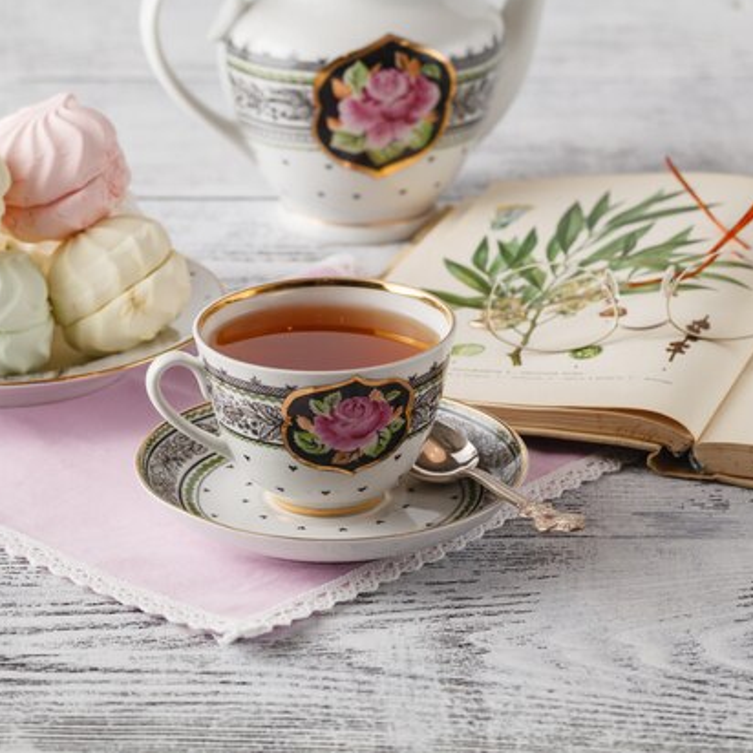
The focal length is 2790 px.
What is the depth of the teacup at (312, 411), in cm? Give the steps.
Edge pixels: (145, 388), (445, 388)
Actual size across the view ≈ 10.8 cm
Apparent size = 445 − 145 = 300 px
Depth = focal length × actual size ÷ apparent size = 2790 × 10.8 ÷ 300 = 100.4 cm
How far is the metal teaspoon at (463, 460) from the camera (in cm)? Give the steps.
Edge pixels: (421, 449), (584, 520)
Actual size across the view ≈ 6.5 cm
Apparent size = √((584 − 421)² + (520 − 449)²) = 178 px
Depth = focal length × actual size ÷ apparent size = 2790 × 6.5 ÷ 178 = 101.9 cm
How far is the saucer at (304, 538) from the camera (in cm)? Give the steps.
Edge pixels: (143, 489), (527, 460)
Actual size across the view ≈ 14.1 cm
Apparent size = √((527 − 143)² + (489 − 460)²) = 385 px
Depth = focal length × actual size ÷ apparent size = 2790 × 14.1 ÷ 385 = 102.2 cm
